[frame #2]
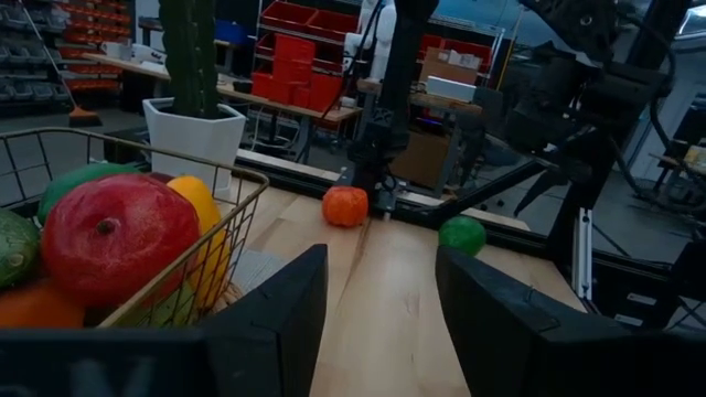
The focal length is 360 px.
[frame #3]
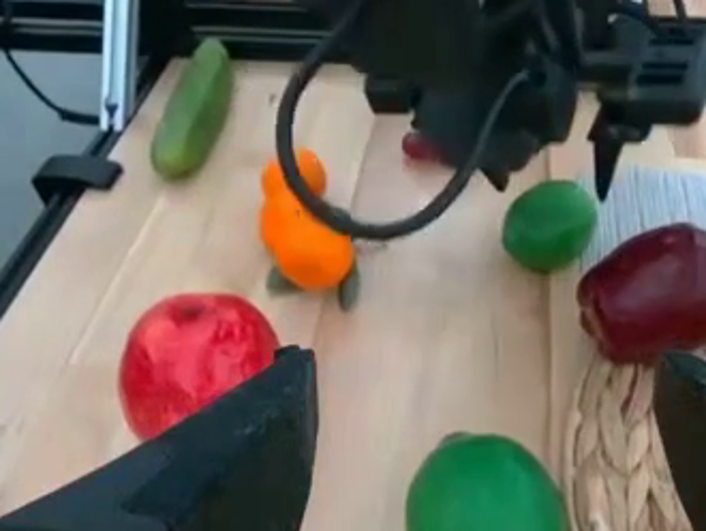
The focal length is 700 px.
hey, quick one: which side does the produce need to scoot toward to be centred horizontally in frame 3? Left
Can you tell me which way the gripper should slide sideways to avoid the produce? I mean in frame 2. Right
